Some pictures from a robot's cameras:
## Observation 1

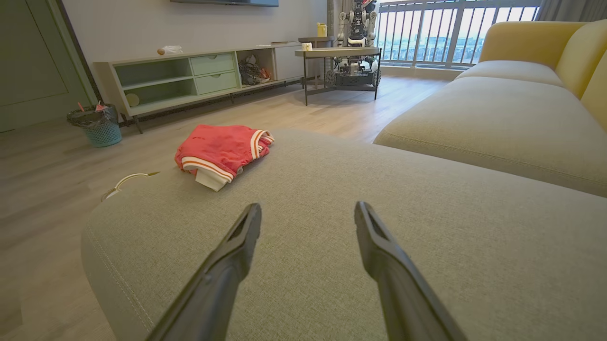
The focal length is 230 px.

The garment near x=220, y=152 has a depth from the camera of 1.3 ft.
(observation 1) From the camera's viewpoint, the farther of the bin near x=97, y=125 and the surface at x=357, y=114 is the surface at x=357, y=114.
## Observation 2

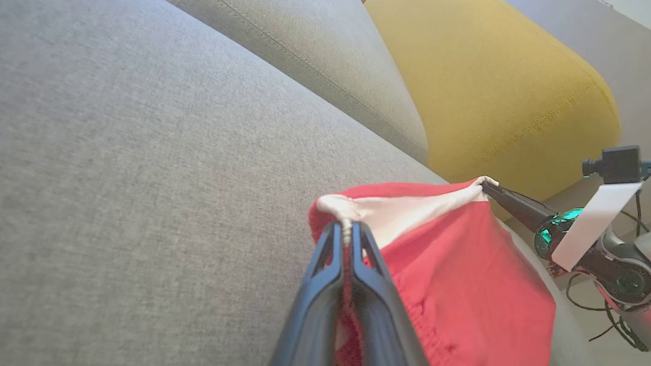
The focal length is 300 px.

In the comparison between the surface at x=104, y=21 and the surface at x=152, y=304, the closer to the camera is the surface at x=152, y=304.
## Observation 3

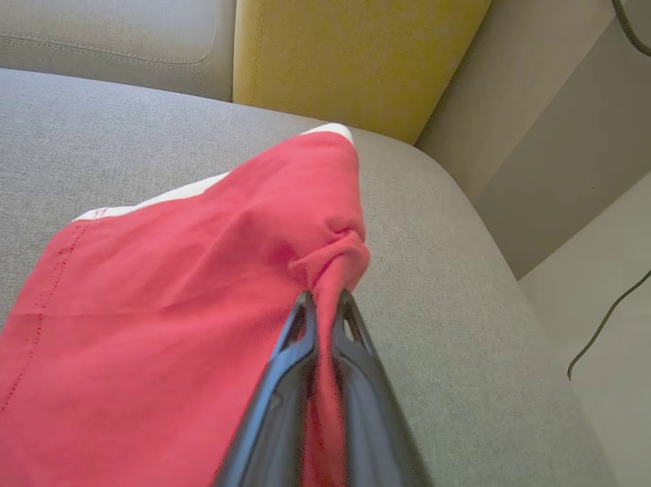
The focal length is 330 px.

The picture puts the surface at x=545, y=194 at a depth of 1.5 ft.
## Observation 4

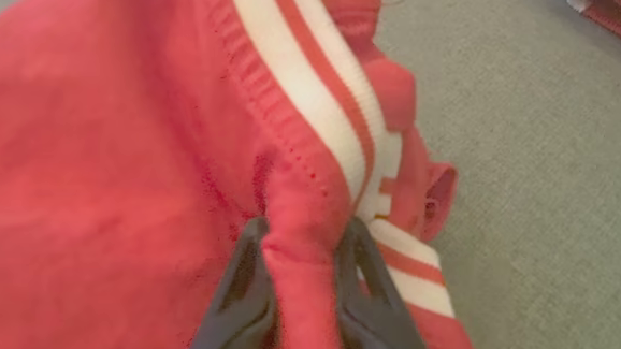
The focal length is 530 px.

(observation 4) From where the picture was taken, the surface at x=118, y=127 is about 0.4 ft away.
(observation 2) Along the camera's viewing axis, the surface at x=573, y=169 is 2.1 ft out.
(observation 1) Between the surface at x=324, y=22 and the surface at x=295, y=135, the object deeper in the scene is the surface at x=324, y=22.
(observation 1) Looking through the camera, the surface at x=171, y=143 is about 5.2 ft away.
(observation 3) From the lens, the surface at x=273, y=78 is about 1.6 ft away.
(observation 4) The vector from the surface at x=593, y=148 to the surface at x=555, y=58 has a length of 0.2 ft.
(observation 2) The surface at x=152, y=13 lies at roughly 0.7 ft from the camera.
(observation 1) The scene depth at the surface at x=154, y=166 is 4.3 ft.
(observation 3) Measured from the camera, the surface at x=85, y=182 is 0.9 ft away.
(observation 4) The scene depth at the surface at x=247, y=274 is 0.3 ft.
